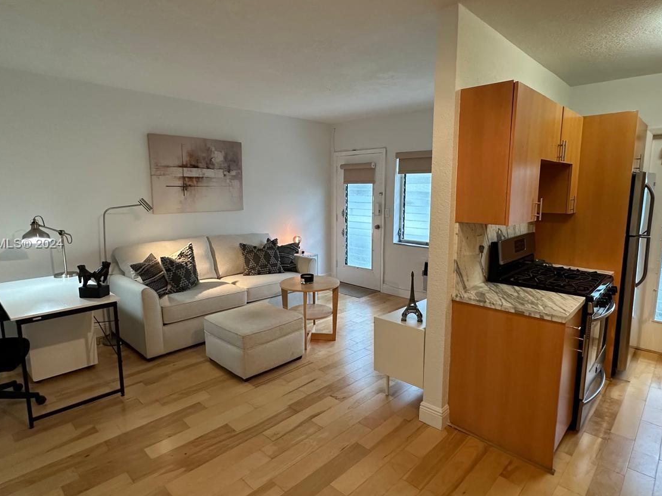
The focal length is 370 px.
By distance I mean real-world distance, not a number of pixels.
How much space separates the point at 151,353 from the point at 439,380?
98.1 inches

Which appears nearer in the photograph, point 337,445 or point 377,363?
point 337,445

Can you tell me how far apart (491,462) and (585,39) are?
2748 mm

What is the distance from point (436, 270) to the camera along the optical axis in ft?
7.54

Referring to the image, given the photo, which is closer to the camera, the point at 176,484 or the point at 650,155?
the point at 176,484

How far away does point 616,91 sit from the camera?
324cm

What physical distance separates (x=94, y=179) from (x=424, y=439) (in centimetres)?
384

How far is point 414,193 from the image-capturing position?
16.4ft

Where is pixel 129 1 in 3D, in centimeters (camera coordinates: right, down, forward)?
(-109, -135, 209)

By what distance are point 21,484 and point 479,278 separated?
2867 millimetres

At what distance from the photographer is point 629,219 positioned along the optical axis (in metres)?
2.69

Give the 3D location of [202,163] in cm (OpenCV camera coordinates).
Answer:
(-153, -101, 456)

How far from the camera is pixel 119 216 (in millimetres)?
4089

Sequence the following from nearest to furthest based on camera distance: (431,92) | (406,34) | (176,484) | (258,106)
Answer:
(176,484) < (406,34) < (431,92) < (258,106)

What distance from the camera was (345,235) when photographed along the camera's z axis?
6021 mm

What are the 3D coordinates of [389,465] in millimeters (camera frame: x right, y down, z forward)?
(337, 1226, 2093)

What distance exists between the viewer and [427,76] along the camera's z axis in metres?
3.32

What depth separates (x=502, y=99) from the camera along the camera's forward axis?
198cm

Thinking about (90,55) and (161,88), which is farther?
(161,88)

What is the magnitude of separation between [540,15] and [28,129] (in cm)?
414

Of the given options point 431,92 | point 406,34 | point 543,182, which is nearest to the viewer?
point 406,34

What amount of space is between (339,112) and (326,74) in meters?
1.69

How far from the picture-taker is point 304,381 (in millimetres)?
3018
